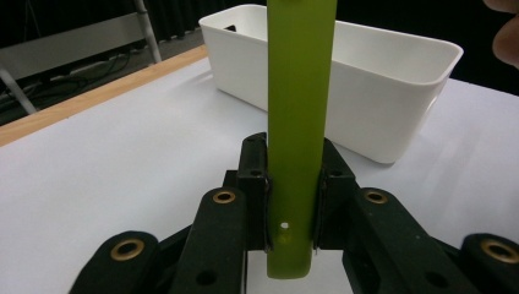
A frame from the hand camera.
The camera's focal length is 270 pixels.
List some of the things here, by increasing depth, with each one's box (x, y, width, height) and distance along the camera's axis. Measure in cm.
white plastic bin: [200, 5, 263, 158], 21.1 cm
gray metal chair: [0, 0, 162, 114], 130.8 cm

